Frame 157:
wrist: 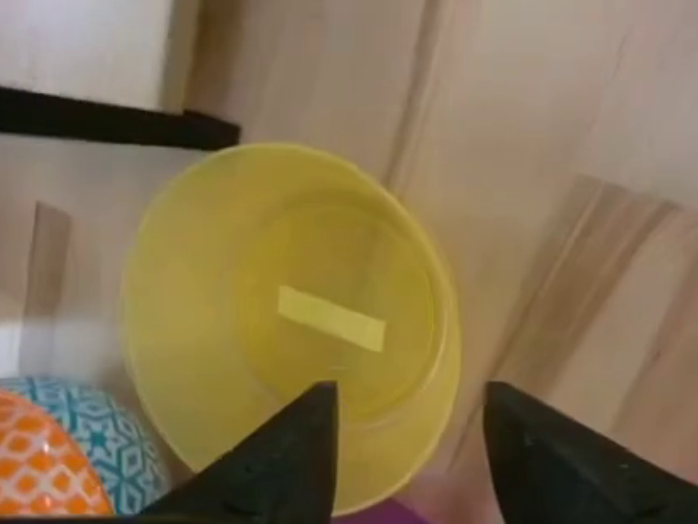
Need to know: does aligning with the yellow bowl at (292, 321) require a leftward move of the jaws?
yep
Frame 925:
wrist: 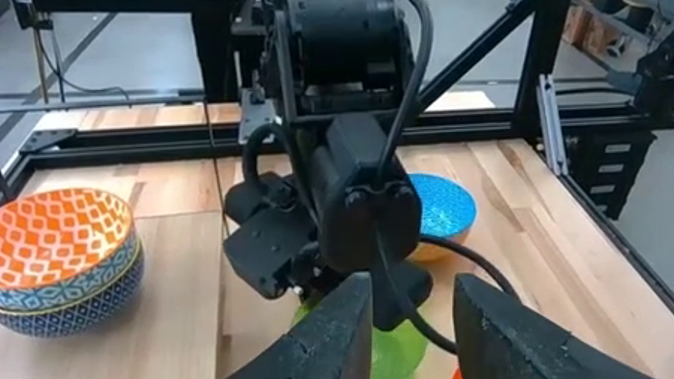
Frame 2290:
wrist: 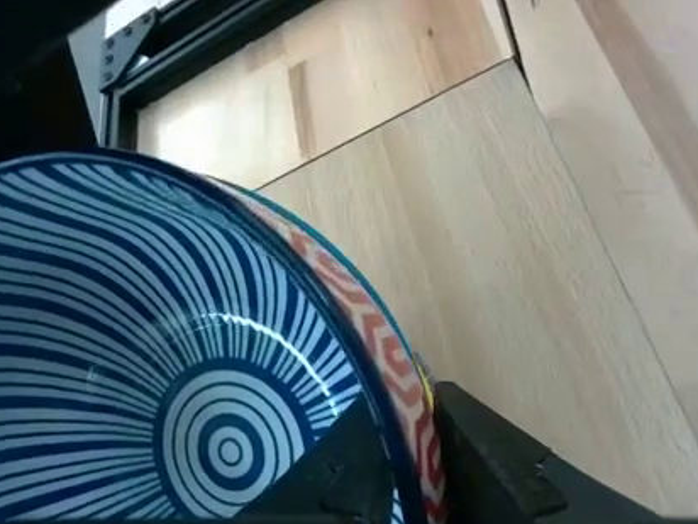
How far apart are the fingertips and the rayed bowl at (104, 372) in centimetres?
8.9 cm in a straight line.
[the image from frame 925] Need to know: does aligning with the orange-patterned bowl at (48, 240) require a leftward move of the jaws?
yep
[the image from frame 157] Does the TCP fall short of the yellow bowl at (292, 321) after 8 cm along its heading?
yep
